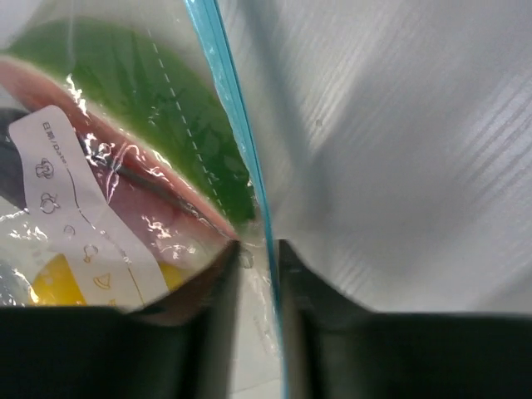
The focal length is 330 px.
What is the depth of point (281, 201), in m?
0.15
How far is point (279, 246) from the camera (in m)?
0.13
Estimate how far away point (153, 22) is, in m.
0.13
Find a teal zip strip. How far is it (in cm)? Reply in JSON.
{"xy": [213, 24], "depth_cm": 12.1}
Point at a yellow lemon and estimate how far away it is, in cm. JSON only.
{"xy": [54, 287], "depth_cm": 15.6}
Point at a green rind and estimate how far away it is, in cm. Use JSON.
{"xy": [111, 61], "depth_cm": 12.2}
